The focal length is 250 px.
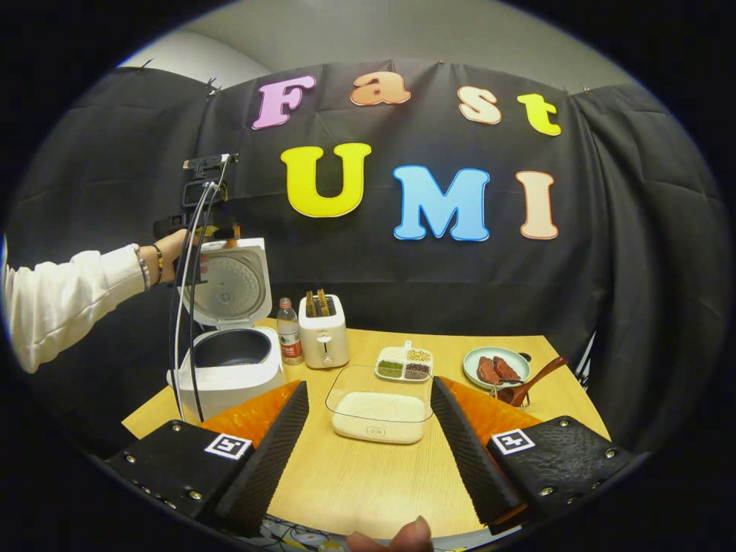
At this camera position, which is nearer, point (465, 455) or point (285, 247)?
point (465, 455)

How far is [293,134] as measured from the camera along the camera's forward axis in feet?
2.44

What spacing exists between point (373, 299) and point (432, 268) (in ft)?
0.83

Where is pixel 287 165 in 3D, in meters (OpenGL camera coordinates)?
(-0.293, 0.458, -0.775)

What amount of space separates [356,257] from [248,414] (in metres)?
0.80

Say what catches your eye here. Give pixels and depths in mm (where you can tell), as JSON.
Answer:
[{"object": "chopstick holder", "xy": [324, 337], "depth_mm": 594}, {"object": "lid", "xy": [229, 282], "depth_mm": 512}, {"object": "plate", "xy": [475, 360], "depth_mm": 619}, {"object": "table", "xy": [366, 475]}, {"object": "rice cooker", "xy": [229, 368]}, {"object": "small bottle", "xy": [290, 333], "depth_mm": 611}]

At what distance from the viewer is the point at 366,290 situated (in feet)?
2.96

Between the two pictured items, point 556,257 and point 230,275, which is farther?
point 556,257

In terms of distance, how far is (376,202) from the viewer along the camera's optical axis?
810mm

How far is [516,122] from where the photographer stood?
65.3 cm

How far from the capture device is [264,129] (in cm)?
74.0

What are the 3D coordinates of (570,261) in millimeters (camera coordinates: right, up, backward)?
(795, 70, -722)

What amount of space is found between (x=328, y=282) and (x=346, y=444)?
0.65m

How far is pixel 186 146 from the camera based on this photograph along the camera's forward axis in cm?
67.6

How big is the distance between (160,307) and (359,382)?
0.96m

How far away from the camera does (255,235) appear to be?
863 mm

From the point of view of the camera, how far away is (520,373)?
1.722ft

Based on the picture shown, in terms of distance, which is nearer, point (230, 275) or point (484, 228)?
point (230, 275)
